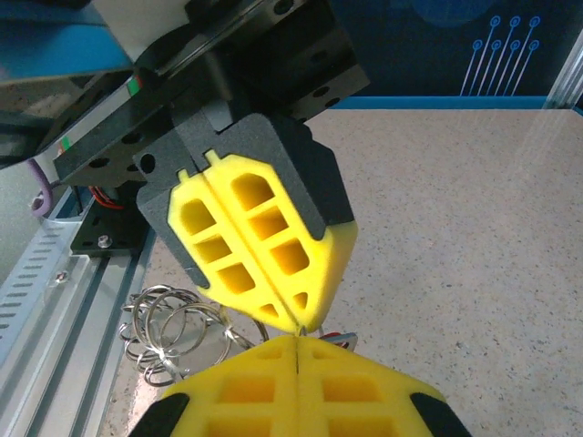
Input: Depth reading at point (15, 321)? Measure in centimetres. Leave out the unit.
Output: 30.5
Input: State how much farther from the camera point (109, 381) is than point (321, 108). Measure in centimetres. Leave out the unit.
Output: 12.8
Input: What's the 3D distance point (15, 321) to point (214, 238)? Measure in centimetres. Leave out the unit.
Output: 29.8
